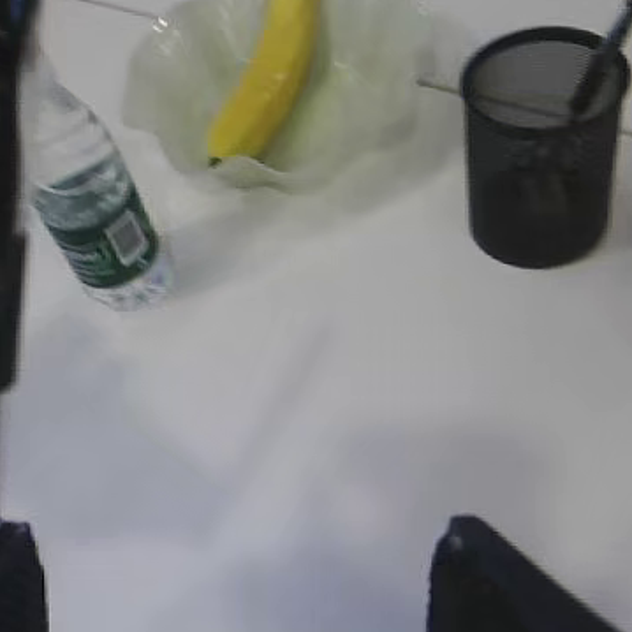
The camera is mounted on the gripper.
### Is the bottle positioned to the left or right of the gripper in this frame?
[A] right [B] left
[B] left

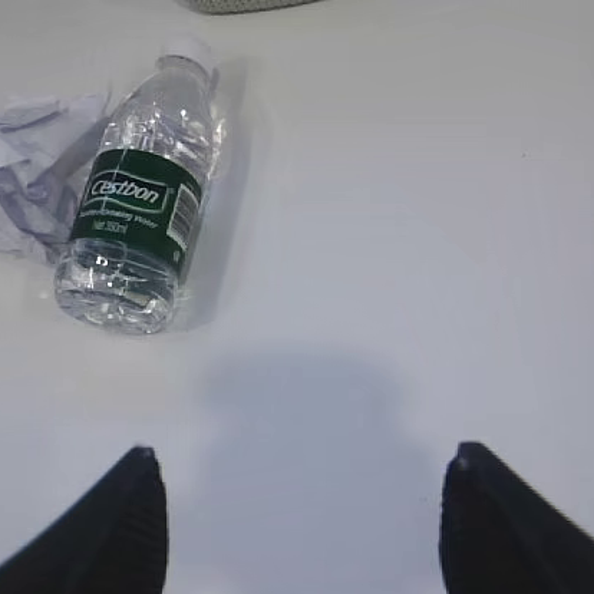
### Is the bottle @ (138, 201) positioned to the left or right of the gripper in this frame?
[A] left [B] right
[A] left

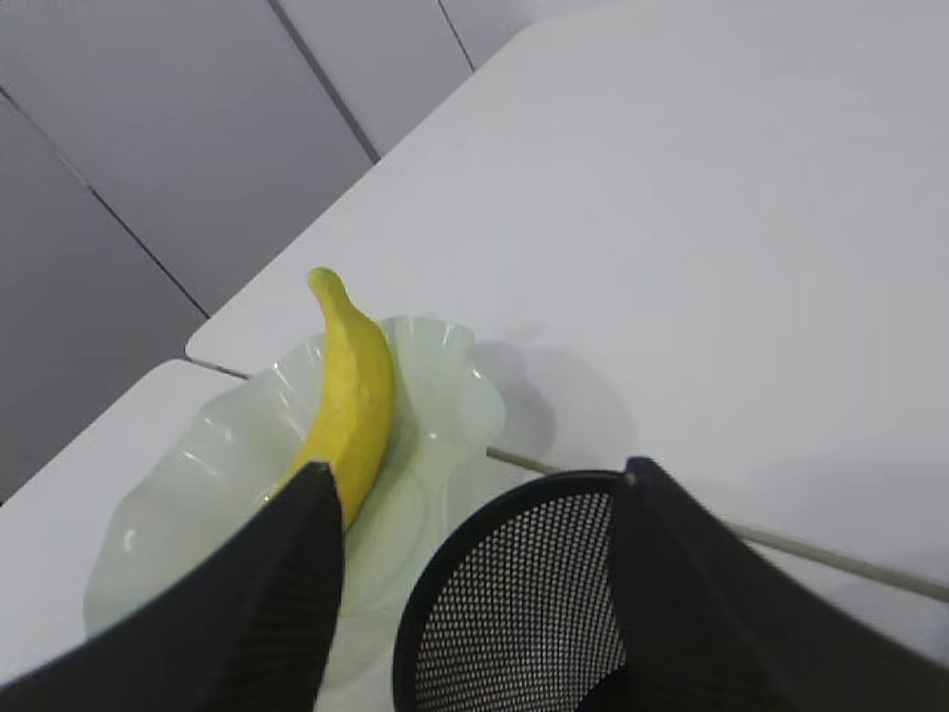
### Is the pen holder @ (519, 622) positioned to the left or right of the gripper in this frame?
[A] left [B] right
[B] right

